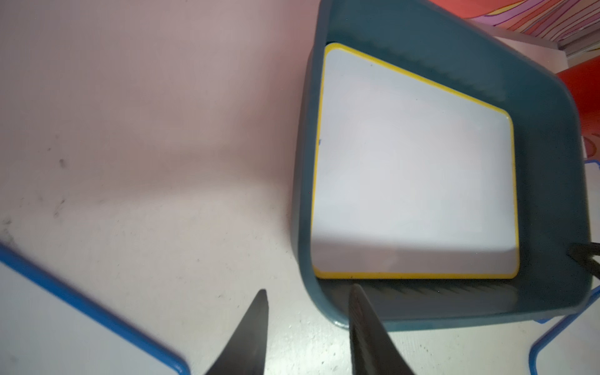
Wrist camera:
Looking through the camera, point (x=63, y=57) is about 15.0 cm away.
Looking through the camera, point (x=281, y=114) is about 20.0 cm away.
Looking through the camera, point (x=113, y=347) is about 14.4 cm away.
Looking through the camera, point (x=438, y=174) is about 25.5 cm away.
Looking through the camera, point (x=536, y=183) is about 28.4 cm away.
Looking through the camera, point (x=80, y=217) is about 14.5 cm away.
